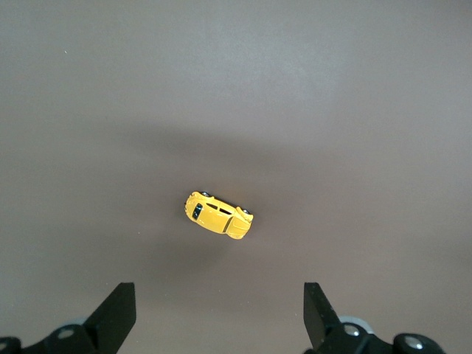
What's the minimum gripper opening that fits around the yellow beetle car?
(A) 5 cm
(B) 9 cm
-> A
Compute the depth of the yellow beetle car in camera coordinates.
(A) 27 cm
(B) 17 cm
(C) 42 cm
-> C
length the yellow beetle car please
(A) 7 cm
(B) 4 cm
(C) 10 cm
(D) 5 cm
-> C
